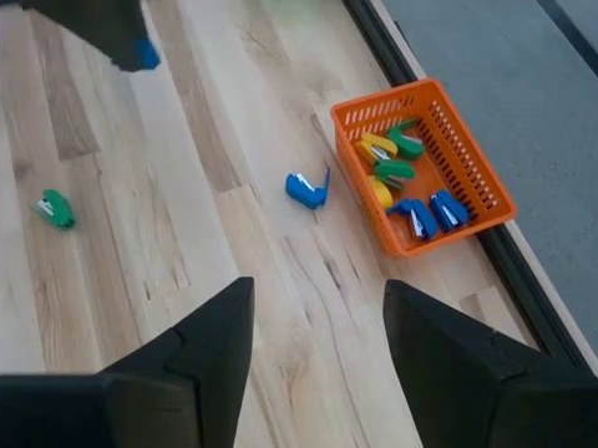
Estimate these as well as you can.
[request] distance from the surface at 491,320 to the surface at 238,371? Use a full sentence.
[reply] The real-world distance between the surface at 491,320 and the surface at 238,371 is approximately 34.5cm.
[request] distance from the surface at 284,235 to the surface at 533,151? Use a full sentence.
[reply] The real-world distance between the surface at 284,235 and the surface at 533,151 is approximately 143.2cm.
[request] distance from the surface at 290,300 to the surface at 47,340? Use a full sentence.
[reply] The real-world distance between the surface at 290,300 and the surface at 47,340 is approximately 20.8cm.
